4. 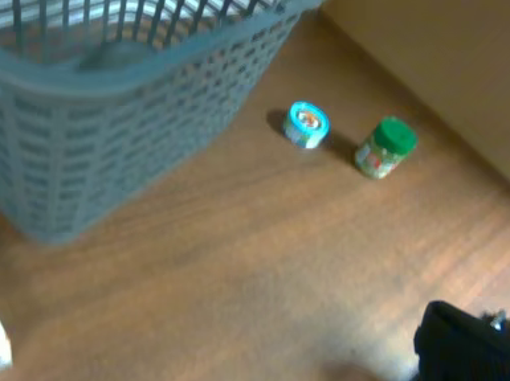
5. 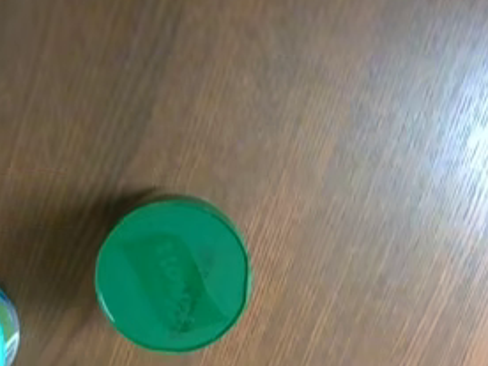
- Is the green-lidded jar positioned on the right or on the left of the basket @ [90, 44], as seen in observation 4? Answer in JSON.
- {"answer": "right"}
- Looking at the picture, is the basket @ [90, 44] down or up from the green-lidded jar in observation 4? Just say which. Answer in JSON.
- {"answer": "up"}
